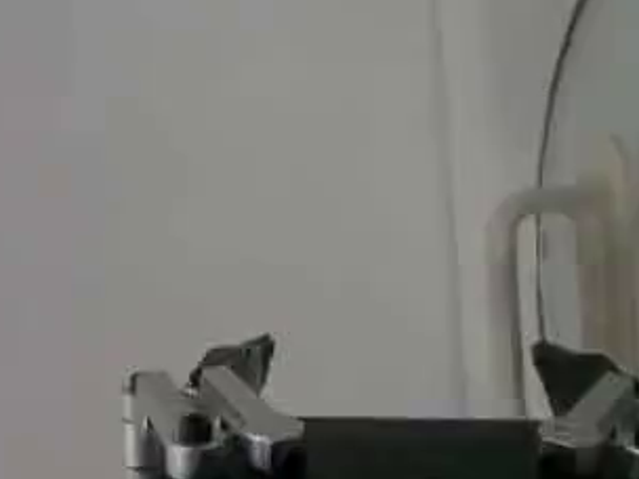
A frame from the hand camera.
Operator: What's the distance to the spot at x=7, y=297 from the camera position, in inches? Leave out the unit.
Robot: 24.0
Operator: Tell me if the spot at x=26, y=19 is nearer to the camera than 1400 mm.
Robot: yes
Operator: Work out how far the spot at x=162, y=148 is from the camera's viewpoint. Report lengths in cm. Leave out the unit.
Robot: 61.4
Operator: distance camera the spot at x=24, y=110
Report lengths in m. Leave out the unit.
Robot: 0.616
